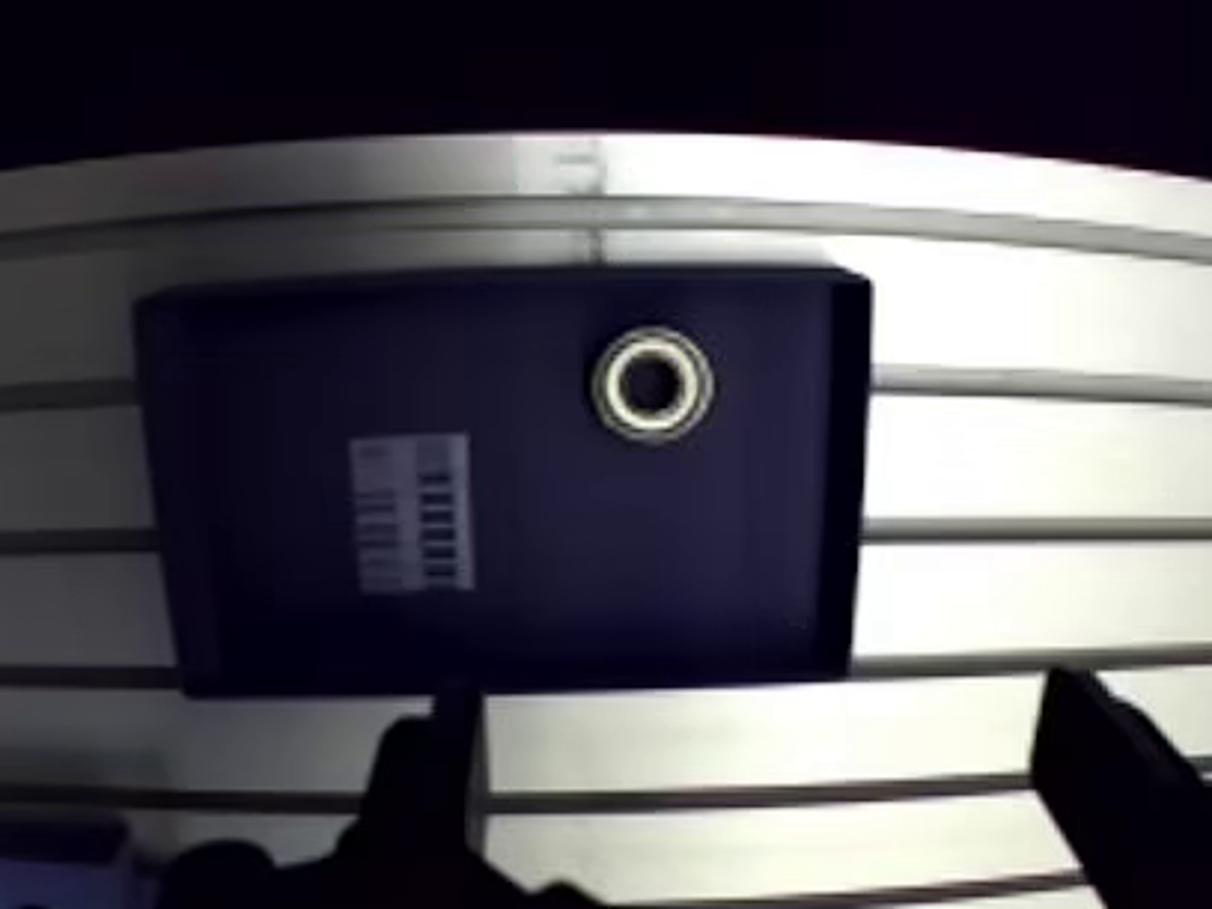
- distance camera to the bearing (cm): 33.5
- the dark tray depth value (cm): 36.3
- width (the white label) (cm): 3.6
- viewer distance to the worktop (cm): 34.1
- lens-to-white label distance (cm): 35.1
